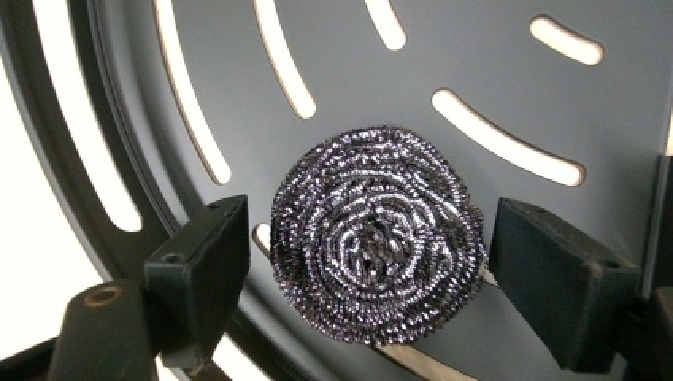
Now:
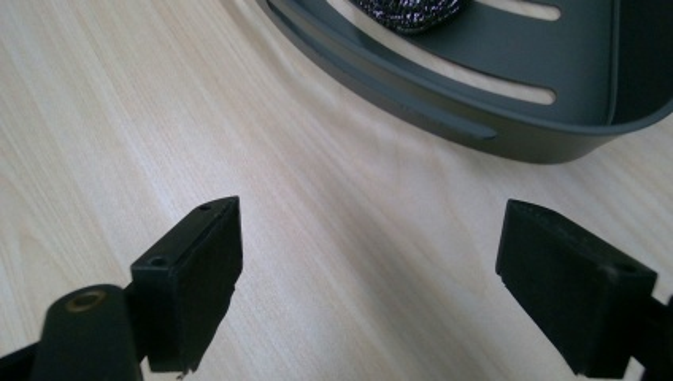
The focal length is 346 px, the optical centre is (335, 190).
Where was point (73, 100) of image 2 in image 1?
out of view
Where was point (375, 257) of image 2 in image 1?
out of view
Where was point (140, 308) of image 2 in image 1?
on the gripper
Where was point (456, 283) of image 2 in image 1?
out of view
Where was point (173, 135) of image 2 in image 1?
out of view
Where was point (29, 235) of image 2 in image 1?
out of view
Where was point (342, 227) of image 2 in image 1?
out of view
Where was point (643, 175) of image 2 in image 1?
out of view
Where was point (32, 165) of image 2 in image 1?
out of view
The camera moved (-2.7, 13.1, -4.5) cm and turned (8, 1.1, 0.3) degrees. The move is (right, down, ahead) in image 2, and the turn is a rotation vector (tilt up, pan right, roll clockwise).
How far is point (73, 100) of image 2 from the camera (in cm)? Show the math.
Same point in image 1: out of view, so can't triangulate
Estimated depth ≈ 18.1 cm
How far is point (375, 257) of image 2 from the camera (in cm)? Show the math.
Same point in image 1: out of view, so can't triangulate
Estimated depth ≈ 15.2 cm
